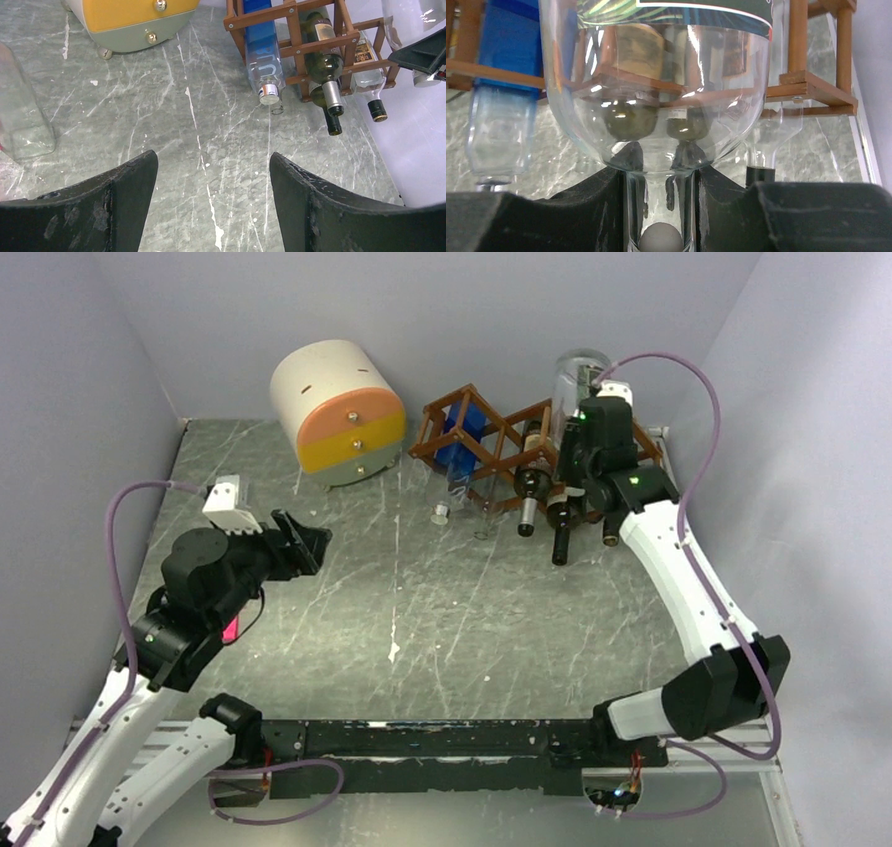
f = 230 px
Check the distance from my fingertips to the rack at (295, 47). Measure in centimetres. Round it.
39
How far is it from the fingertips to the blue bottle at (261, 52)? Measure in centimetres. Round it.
30
